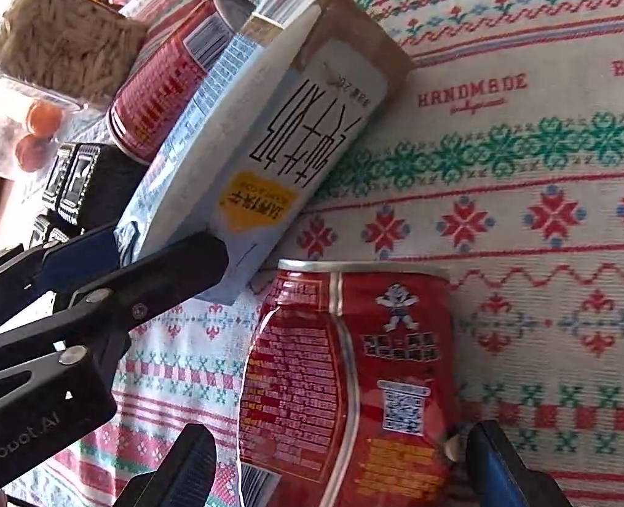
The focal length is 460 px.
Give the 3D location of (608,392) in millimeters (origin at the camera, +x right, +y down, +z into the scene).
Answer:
(77, 35, 97)

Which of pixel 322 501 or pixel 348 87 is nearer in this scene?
pixel 322 501

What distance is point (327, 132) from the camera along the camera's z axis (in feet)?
0.500

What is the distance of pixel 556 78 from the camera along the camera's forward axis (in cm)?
12.7

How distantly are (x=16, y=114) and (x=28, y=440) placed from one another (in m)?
0.441

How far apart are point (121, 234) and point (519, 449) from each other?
15.6cm

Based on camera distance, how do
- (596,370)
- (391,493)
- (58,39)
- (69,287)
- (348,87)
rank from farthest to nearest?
(58,39)
(69,287)
(348,87)
(596,370)
(391,493)

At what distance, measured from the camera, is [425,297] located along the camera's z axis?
3.45 inches

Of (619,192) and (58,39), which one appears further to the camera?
(58,39)

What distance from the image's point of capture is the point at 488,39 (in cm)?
14.6

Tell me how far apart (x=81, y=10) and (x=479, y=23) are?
0.955ft

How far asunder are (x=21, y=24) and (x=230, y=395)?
29.8cm

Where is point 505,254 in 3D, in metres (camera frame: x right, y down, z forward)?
(0.056, -0.001, 0.126)

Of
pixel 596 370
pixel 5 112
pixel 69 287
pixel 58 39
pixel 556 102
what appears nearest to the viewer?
pixel 596 370

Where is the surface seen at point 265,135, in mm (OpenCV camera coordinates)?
(-15, -38, 143)

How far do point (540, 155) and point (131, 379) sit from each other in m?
0.214

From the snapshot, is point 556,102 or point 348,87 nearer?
point 556,102

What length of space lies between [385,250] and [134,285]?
0.266ft

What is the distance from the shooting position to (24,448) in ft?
0.272

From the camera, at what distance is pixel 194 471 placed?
0.264ft

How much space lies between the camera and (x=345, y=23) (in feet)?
0.433

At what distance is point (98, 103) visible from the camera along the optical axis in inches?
12.57

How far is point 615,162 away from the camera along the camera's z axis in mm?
110
